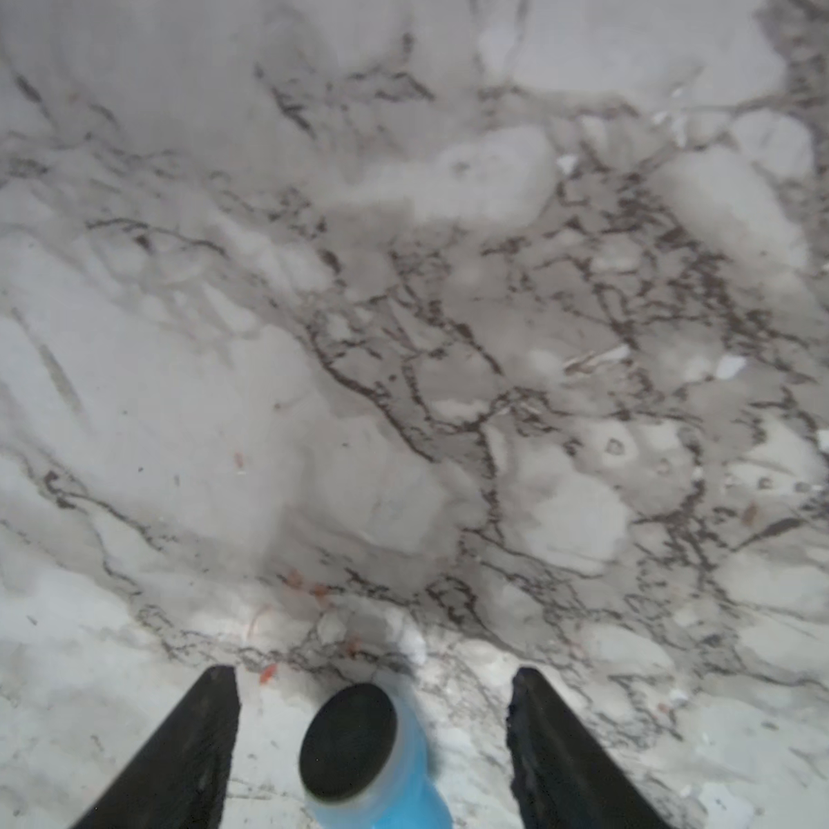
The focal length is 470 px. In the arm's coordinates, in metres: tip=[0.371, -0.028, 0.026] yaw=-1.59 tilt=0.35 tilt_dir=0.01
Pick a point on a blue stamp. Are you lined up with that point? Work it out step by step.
Blue stamp: at (367, 760)
Going straight down, the gripper lands at: (366, 639)
Error right in the image ~ 0.000 m
Error up in the image ~ -0.015 m
Image right, in the arm's axes = (cos(yaw), sin(yaw)) = (cos(-1.59), sin(-1.59)) = (-0.019, -1.000)
Image up, in the arm's axes = (-sin(yaw), cos(yaw)) = (1.000, -0.019)
Move = error right * image right + error up * image up = 0.000 * (-0.019, -1.000) + (-0.015) * (1.000, -0.019) = (-0.015, 0.000) m
Target = tip + move = (0.371, -0.028) + (-0.015, 0.000) = (0.356, -0.028) m
Length of the move = sqrt((-0.015)**2 + 0.000**2) = 0.015 m
Lined up (within 0.02 m)? 0.015 < 0.02, so yes
